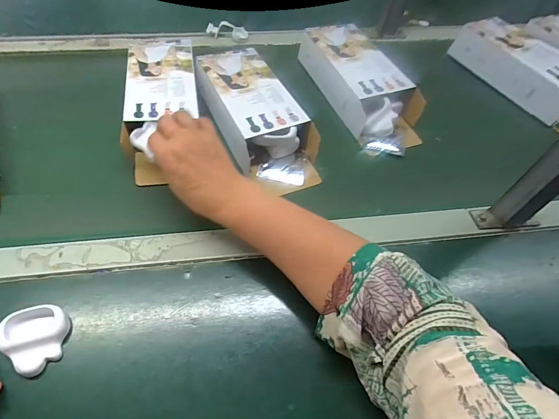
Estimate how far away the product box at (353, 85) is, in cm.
54.9
